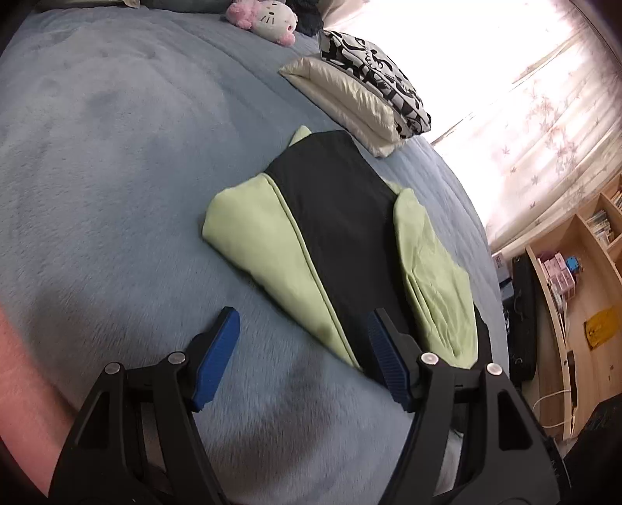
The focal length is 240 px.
1. Work out how far the spot at (514, 250) is from the camera's viewpoint. Use a full sentence.
The spot at (514, 250) sits 129.8cm from the camera.
2. At what distance from the camera does the spot at (171, 146) appear? Use a full sentence.
The spot at (171, 146) is at a depth of 15.8cm.
3. Is it more than 200cm from the camera to the spot at (493, 148)? Yes or no?
No
4. quick check: the spot at (375, 152) or the spot at (197, 278) closer to cam? Use a full sentence.
Weighing the spot at (375, 152) against the spot at (197, 278) for camera distance, the nearer is the spot at (197, 278).
5. How far would I have to move to get from the spot at (336, 90) to the spot at (197, 278) in a straight line? Use a full sentence.
A string stretched from the spot at (336, 90) to the spot at (197, 278) would measure 40.9cm.
6. Range to the spot at (464, 105)? Use a full sentence.
The z-distance from the camera to the spot at (464, 105) is 111.0cm.
7. Camera-to-spot at (336, 90) range? Use a full sentence.
The spot at (336, 90) is at a depth of 37.4cm.
